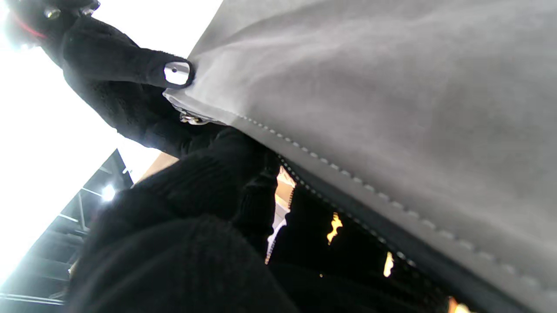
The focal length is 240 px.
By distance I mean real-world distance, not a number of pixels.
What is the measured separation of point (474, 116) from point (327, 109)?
4.4cm

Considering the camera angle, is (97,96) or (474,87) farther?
(97,96)

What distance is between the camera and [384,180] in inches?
2.92

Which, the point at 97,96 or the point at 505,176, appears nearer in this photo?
the point at 505,176

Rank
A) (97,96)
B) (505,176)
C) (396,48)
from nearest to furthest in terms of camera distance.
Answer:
(505,176), (396,48), (97,96)

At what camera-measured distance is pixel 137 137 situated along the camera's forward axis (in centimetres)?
18.9

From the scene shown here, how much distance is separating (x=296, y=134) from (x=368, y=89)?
31 mm

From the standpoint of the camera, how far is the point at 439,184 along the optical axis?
6.8cm

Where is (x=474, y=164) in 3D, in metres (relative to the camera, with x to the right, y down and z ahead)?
(0.055, 0.002, 0.066)

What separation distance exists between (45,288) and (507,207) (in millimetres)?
3259

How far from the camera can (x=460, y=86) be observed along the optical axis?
71mm

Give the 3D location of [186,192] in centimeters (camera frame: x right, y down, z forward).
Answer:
(-2.6, 0.9, 6.7)

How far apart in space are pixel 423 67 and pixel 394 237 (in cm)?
5.5

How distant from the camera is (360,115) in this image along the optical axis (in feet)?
0.278

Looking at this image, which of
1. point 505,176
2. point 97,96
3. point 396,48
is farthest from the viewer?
point 97,96

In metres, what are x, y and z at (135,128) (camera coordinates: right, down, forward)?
(-0.111, -0.024, 0.185)

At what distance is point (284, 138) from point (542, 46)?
7.9 centimetres

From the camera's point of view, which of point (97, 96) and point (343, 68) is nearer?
point (343, 68)

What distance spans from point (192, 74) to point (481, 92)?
0.140m

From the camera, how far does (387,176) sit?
0.244 feet

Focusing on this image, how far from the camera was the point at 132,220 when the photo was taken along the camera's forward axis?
0.059 meters

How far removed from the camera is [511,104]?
0.209 feet

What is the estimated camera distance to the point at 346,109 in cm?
8.7
